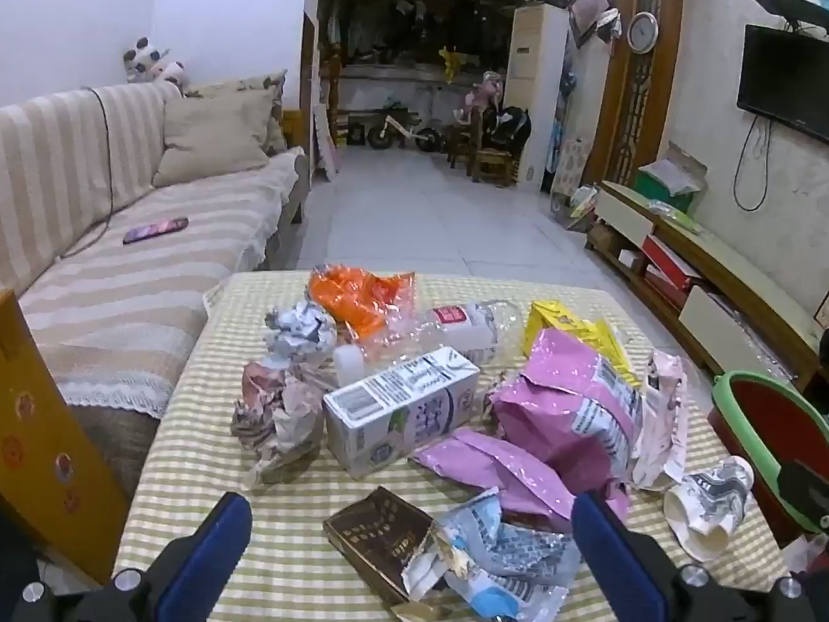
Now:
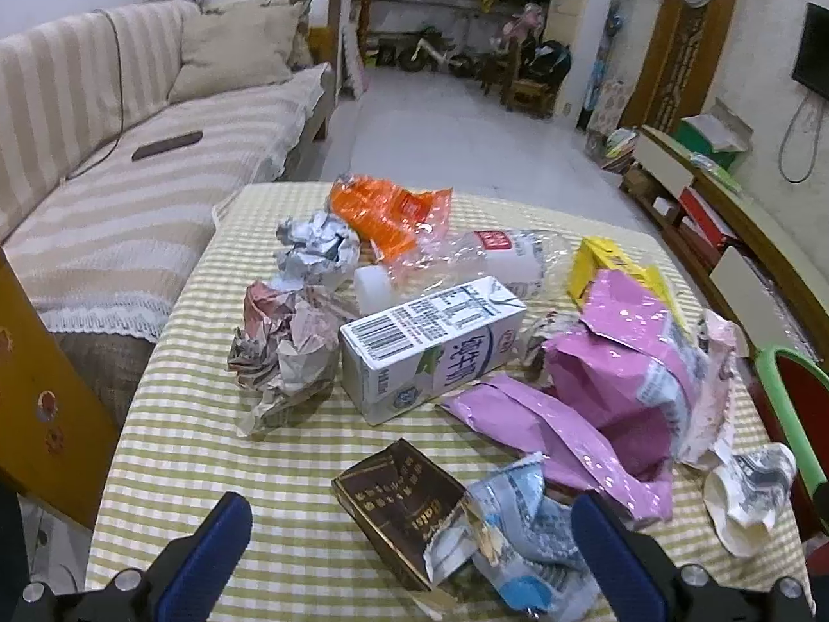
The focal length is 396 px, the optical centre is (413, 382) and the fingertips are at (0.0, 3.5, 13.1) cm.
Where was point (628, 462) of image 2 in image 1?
[576, 489]
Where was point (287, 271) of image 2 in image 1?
[276, 352]
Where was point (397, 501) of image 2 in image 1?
[379, 536]
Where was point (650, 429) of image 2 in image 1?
[592, 457]
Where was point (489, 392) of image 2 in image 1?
[452, 443]
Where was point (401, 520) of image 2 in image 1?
[381, 549]
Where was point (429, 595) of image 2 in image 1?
[409, 607]
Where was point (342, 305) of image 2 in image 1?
[324, 379]
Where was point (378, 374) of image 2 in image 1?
[356, 433]
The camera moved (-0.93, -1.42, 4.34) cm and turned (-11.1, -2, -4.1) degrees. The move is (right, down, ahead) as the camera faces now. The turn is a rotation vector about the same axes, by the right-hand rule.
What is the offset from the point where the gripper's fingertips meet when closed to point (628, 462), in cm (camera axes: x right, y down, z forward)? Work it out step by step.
Same point in image 1: (576, 489)
Lens distortion: too large to triangulate
Depth by eye ≈ 18.7 cm
Right of the camera ≈ 11.5 cm
Down from the camera ≈ 4.3 cm
From the fingertips = (right, down, depth) − fingertips = (11.5, 4.3, 18.7) − (0.0, 3.5, 13.1) = (11.5, 0.8, 5.6) cm
Is that point where the fingertips would close? no
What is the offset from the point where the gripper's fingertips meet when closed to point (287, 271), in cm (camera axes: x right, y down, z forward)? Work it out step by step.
Same point in image 1: (276, 352)
Lens distortion: small
Corrected for the turn = (276, 352) rotated by (11.1, 2, 4.1) degrees = (292, 264)
Disparity in y = 264 − 271 = -7 px, too small to triangulate
Depth by eye ≈ 26.1 cm
Right of the camera ≈ -8.9 cm
Down from the camera ≈ -7.8 cm
From the fingertips = (right, down, depth) − fingertips = (-8.9, -7.8, 26.1) − (0.0, 3.5, 13.1) = (-8.9, -11.3, 13.0) cm
Is that point where the fingertips would close? no
